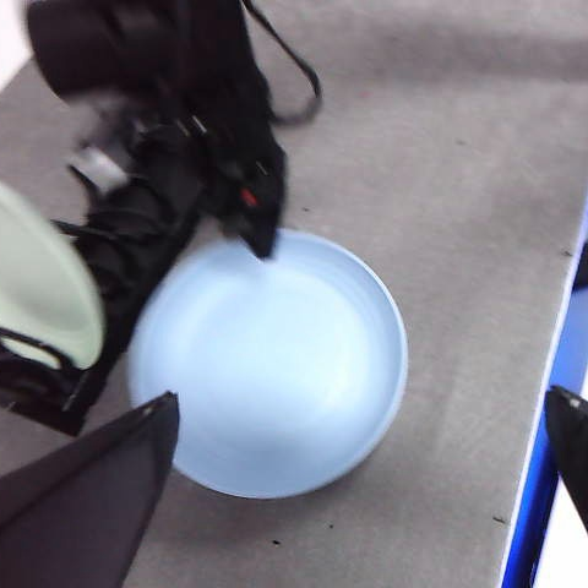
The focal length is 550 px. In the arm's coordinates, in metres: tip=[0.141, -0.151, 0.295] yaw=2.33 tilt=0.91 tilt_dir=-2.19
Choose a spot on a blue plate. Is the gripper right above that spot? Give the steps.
Blue plate: at (282, 352)
Spot straight below the gripper: (471, 547)
Gap right in the image ≈ -0.125 m
Gap up in the image ≈ 0.135 m
Image right, in the arm's axes = (cos(yaw), sin(yaw)) = (cos(2.33), sin(2.33)) = (-0.688, 0.725)
Image up, in the arm's axes = (-sin(yaw), cos(yaw)) = (-0.725, -0.688)
Move = gap right · image right + gap up · image up = -0.125 · (-0.688, 0.725) + 0.135 · (-0.725, -0.688) = (-0.012, -0.184) m
New position = tip + move = (0.141, -0.151) + (-0.012, -0.184) = (0.129, -0.335) m
Distance to move = √((-0.012)² + (-0.184)²) = 0.184 m
Lined up (within 0.02 m)? 0.184 ≥ 0.02, so no
